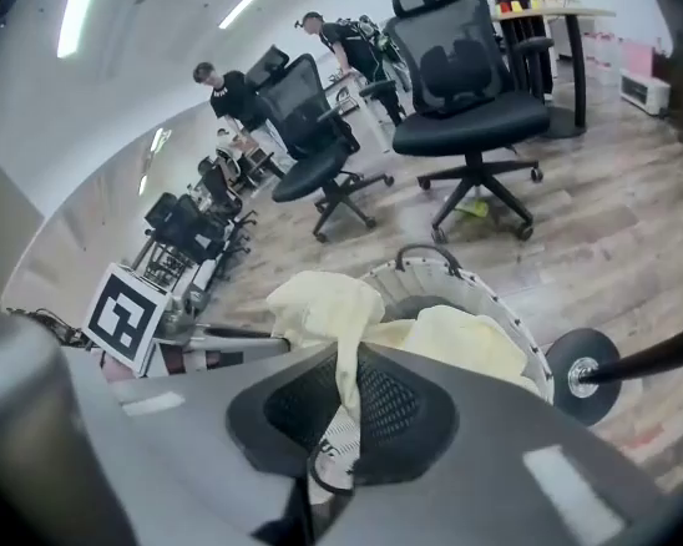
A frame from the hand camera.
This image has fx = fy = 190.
**How far into the scene is the point at column 313, row 208, counting from the camera, in centimeters? Roughly is fine. Digits only.**
164

**I need the actual distance from the point at column 304, row 126 to the point at column 213, row 348, not the on-screen one. Report lengths in centimeters. Roughly is fine. Digits only.**
130

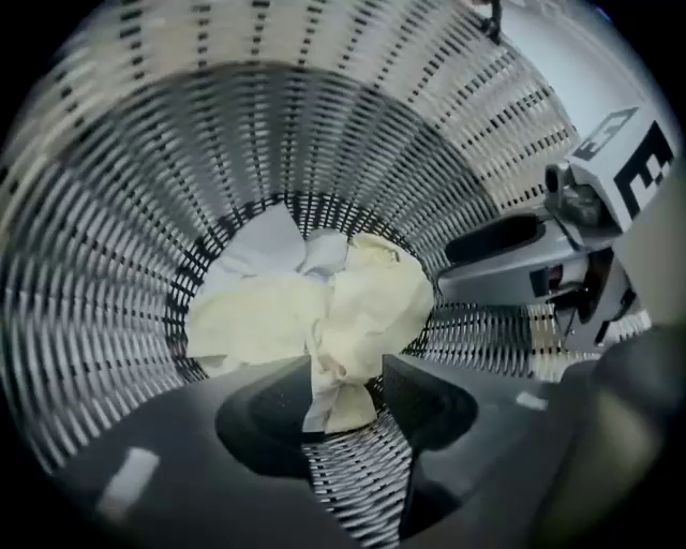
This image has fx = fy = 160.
**How far into the scene is the clothes near column 321, row 312, counting from the camera, in centimeters? Roughly is fine. Digits only.**
17

**I need the actual distance from the clothes near column 321, row 312 to the point at column 220, row 296, not the on-screen one. Report lengths in centimeters. Roughly is fine. Digits only.**
11

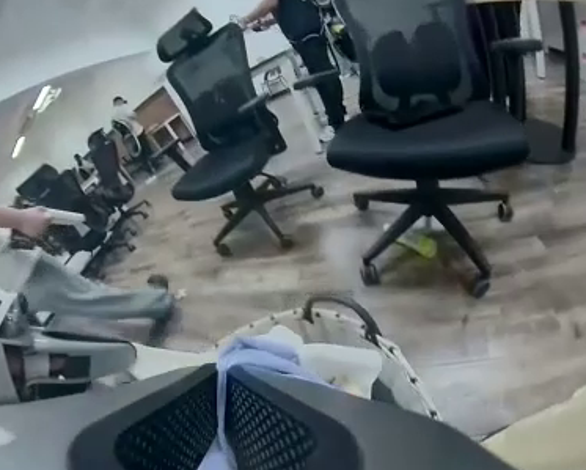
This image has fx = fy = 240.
**How far into the scene is the point at column 299, row 195, counting from the camera, in centimeters? Roughly is fine. Digits only.**
144

**I need the actual distance from the point at column 222, row 117 to the point at column 299, row 195, not the on-screen one. Report lengths in centimeters. Roughly is fine. Digits only.**
62

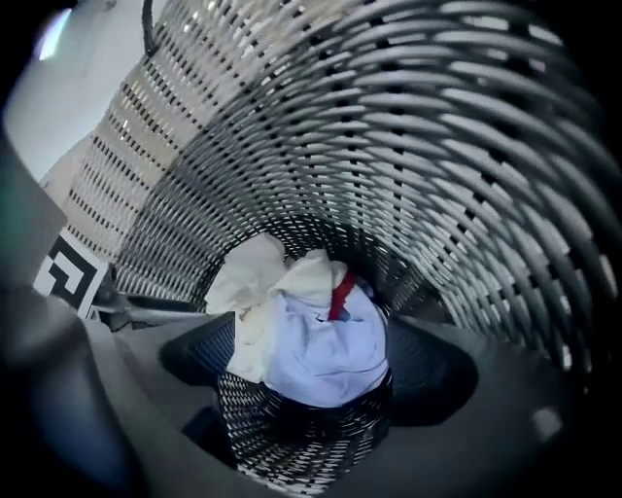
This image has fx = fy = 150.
**How far into the scene is the short red strip near column 341, row 293, counting from the camera, in centimeters? Roughly is fine. Digits only.**
17

**I need the actual distance from the short red strip near column 341, row 293 to the point at column 239, row 264, not the on-screen one. Report lengths in centimeters. Roughly is fine. Digits only.**
15

